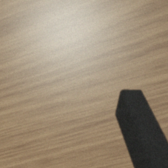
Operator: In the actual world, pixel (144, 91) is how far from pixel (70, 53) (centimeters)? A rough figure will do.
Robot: about 9 centimeters
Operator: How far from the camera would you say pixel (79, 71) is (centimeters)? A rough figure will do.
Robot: about 29 centimeters
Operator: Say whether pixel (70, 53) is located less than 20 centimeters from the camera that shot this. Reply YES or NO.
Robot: NO
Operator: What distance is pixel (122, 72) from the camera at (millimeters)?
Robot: about 299 millimeters
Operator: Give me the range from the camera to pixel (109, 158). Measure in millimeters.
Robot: about 371 millimeters
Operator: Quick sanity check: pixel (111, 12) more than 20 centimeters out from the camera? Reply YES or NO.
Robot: YES
